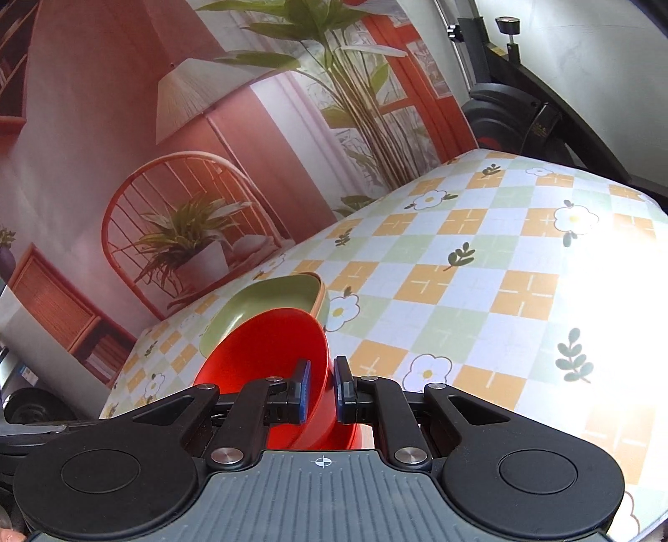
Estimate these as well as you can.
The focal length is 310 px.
Question: From this vantage point, how far off is the surface at 390,337?
A: 10.9 centimeters
B: 6.5 centimeters
C: 30.1 centimeters
D: 18.1 centimeters
Answer: C: 30.1 centimeters

Question: How far is the surface at 216,264 from me, looking through this camera?
A: 74.7 centimeters
B: 132.9 centimeters
Answer: A: 74.7 centimeters

Question: How much extra depth does the surface at 105,93 have over the surface at 567,340?
A: 40.4 centimeters
B: 60.5 centimeters
C: 26.9 centimeters
Answer: C: 26.9 centimeters

Question: Of the surface at 70,271 and the surface at 551,275, which one is farther from the camera?
A: the surface at 70,271
B: the surface at 551,275
Answer: A: the surface at 70,271

Question: For this image, is the surface at 532,361 less than 40 centimeters away from the camera?
A: No
B: Yes
Answer: B: Yes

